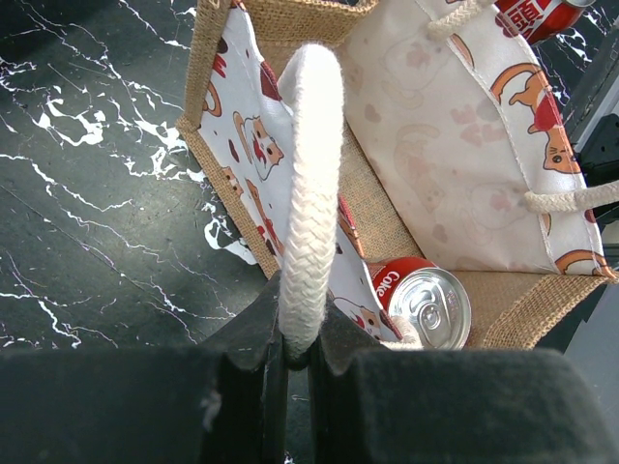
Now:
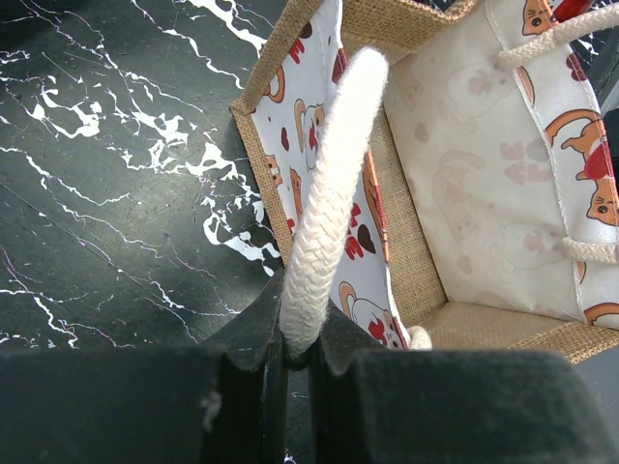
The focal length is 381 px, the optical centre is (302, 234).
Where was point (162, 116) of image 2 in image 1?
[163, 124]
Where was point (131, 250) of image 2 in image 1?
[133, 255]
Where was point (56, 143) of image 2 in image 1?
[61, 151]
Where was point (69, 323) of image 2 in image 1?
[72, 326]
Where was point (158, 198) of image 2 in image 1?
[160, 204]
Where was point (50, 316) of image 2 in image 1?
[54, 320]
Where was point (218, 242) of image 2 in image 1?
[218, 246]
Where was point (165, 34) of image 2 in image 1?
[167, 45]
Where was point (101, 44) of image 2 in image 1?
[104, 55]
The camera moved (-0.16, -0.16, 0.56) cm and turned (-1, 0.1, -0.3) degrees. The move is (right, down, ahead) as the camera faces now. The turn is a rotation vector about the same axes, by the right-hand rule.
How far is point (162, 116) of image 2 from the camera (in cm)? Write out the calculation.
Same point in image 1: (163, 124)
Lens distortion: small
With the camera's turn undone = (163, 124) rotated by (1, -0.1, 0.3) degrees = (162, 116)
Parallax in x = 162 - 162 = 0 px, too small to triangulate
Estimated depth ≈ 26.6 cm
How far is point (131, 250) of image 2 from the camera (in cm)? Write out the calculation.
Same point in image 1: (133, 255)
Lens distortion: small
With the camera's turn undone = (133, 255) rotated by (1, -0.1, 0.3) degrees = (132, 247)
Parallax in y = 247 - 250 = -3 px, too small to triangulate
Estimated depth ≈ 25.6 cm
